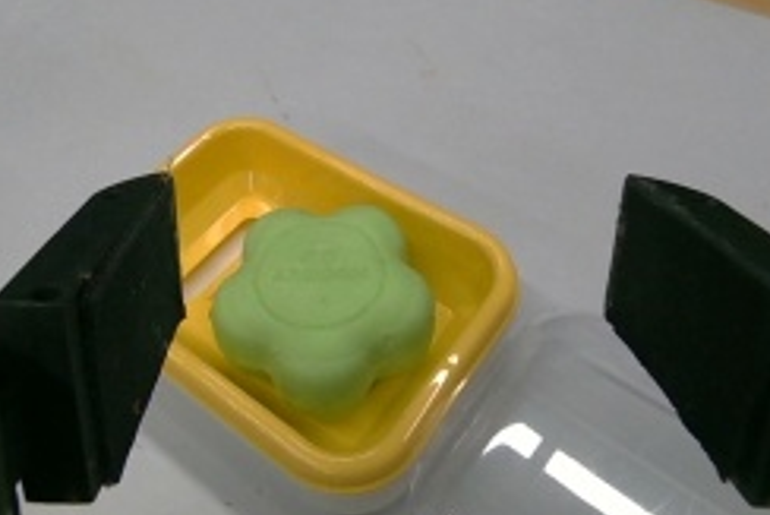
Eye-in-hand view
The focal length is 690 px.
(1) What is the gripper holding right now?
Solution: Nothing
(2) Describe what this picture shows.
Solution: A green flower-shaped object sits in a yellow container on a pale surface, with clear plastic beside it and two open black gripper jaws at the sides.
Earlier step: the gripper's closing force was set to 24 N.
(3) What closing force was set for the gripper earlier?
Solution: 24 N
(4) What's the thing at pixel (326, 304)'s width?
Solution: For the thing at pixel (326, 304), the width is 0.062 m.
